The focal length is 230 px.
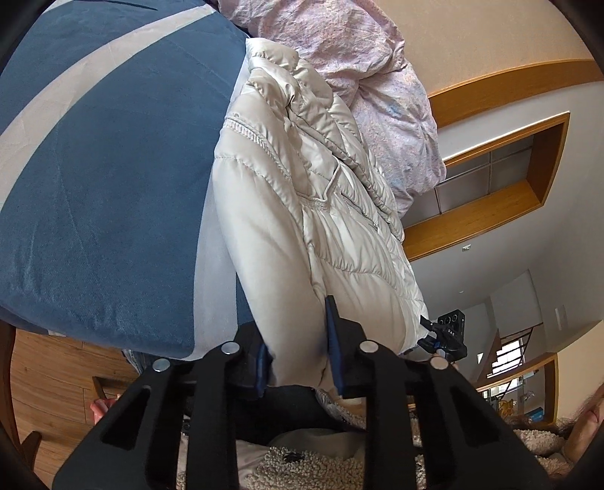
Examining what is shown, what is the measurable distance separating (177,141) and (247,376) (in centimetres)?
13.6

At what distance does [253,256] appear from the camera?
0.321 ft

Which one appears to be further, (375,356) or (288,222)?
(288,222)

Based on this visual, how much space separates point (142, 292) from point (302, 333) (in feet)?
0.238

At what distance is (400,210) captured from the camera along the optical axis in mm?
896

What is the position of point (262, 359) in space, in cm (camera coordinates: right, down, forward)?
(-1.4, 4.1, 7.6)

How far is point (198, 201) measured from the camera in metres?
0.124

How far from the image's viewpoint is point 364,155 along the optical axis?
34.5cm

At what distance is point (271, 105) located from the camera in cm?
17.1

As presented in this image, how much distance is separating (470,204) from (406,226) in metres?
0.640

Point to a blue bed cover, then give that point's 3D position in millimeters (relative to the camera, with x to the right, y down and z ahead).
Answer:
(113,189), at (-87, -26, 80)

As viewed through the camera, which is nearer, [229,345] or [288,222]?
[229,345]

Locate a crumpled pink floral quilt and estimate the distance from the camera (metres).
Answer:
(362,75), 0.459 metres

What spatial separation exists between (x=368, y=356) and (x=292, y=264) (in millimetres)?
55

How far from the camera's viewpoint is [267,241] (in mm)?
104

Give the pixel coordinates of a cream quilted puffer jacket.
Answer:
(302, 211)

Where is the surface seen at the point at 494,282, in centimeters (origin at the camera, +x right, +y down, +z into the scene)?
(297.0, 59.0, 263.0)

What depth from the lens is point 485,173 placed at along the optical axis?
4.275 feet

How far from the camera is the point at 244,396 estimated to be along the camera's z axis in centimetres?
6.2

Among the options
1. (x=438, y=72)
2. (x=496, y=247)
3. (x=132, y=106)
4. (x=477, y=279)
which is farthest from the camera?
(x=477, y=279)
